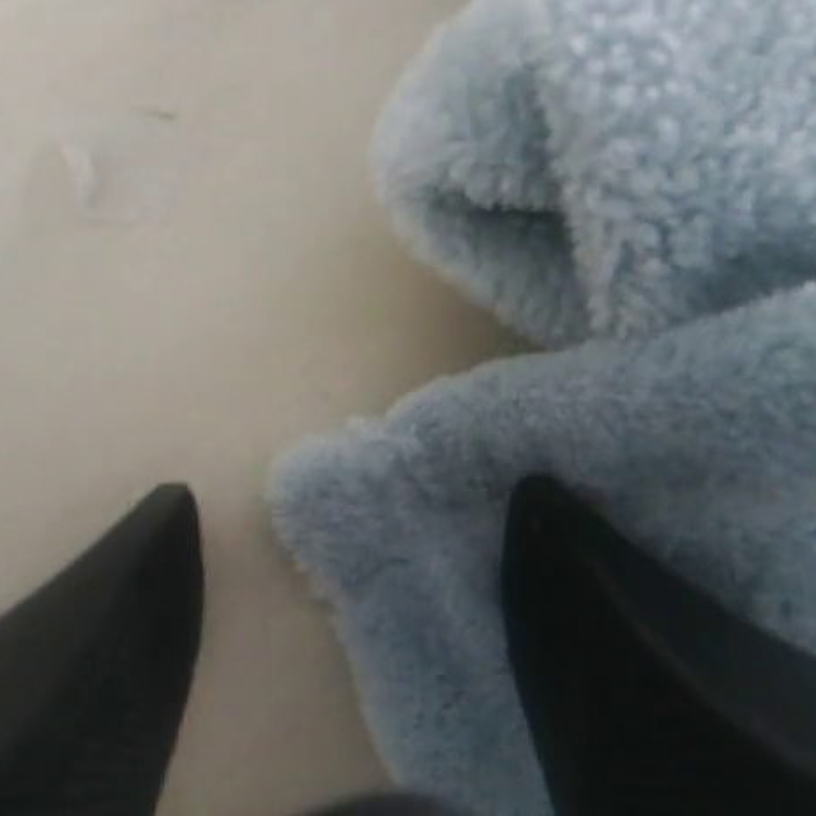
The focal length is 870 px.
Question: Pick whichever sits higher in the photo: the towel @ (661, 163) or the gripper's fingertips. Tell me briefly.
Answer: The towel @ (661, 163) is higher in the photo.

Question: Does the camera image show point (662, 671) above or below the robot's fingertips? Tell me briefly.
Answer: Point (662, 671) appears below the robot's fingertips in the camera image.

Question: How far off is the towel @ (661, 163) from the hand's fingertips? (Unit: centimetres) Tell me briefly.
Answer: Straight-line range from the fingertips to the towel @ (661, 163): 6.7cm.

